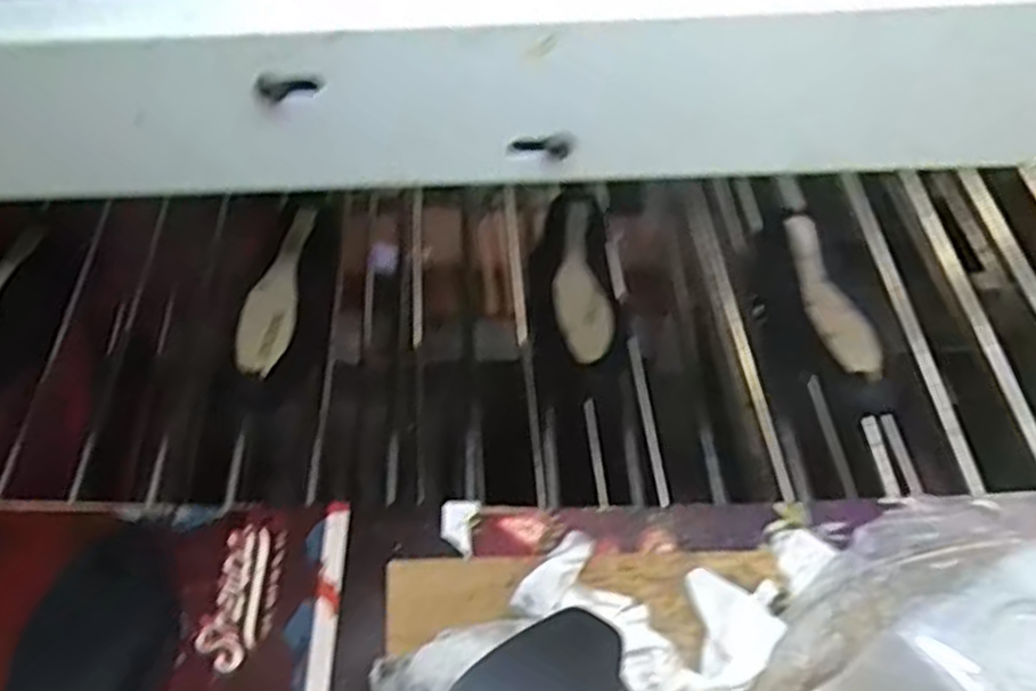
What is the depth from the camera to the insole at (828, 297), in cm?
68.2
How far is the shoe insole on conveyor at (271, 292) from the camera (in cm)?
71.6
